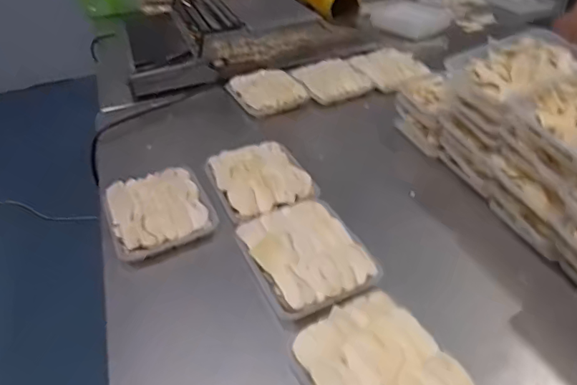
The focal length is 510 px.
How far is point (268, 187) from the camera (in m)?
0.756
